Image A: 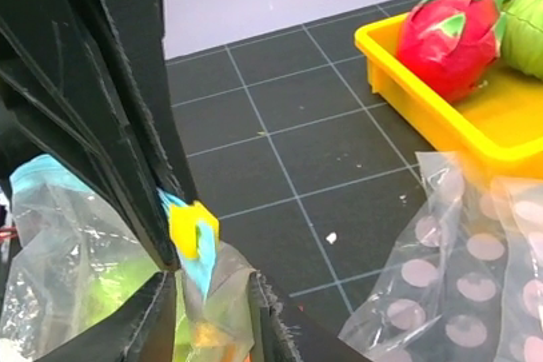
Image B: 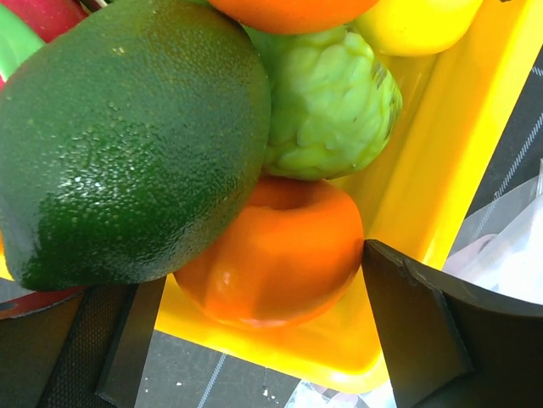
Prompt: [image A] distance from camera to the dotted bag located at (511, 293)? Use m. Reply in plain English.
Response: I'd estimate 0.338 m.

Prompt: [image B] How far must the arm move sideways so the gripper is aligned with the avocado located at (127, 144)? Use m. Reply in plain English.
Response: About 0.028 m to the left, I think.

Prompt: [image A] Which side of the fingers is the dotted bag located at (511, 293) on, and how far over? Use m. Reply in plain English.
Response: Around 0.193 m to the right.

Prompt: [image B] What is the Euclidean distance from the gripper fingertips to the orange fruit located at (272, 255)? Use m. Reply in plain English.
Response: Around 0.040 m, I'd say.

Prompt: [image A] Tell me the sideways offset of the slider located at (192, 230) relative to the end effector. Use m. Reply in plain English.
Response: Probably 0.003 m to the left.

